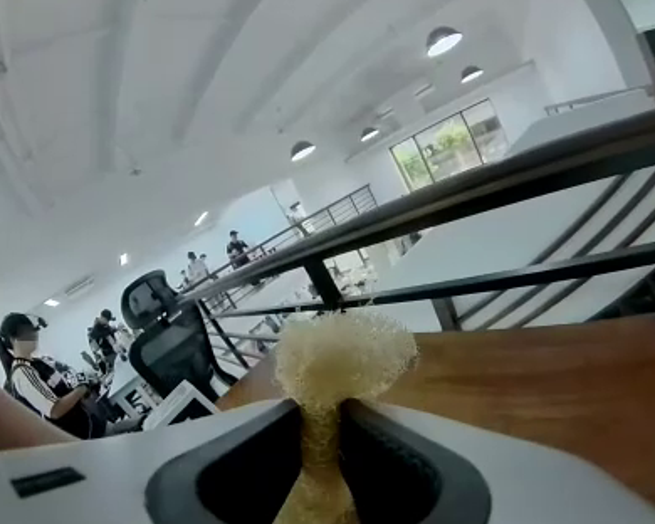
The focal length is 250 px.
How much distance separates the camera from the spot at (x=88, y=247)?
3.43 m.

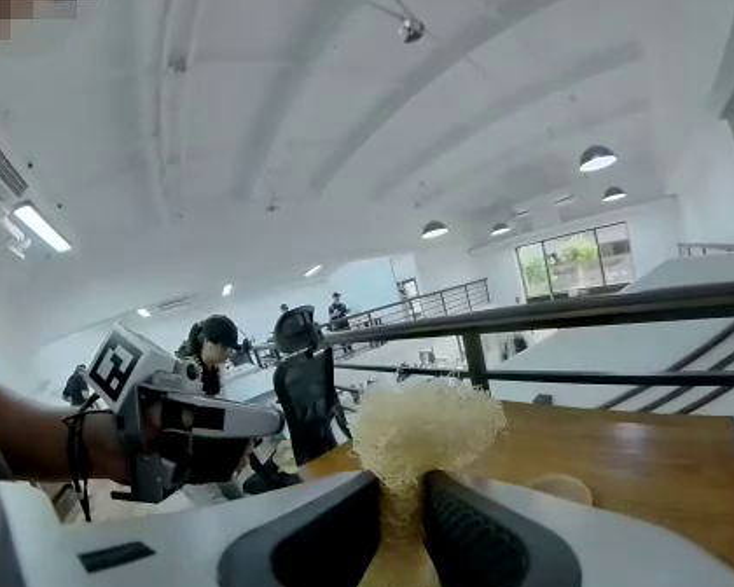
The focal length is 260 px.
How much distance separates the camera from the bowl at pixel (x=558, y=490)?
0.30 m.

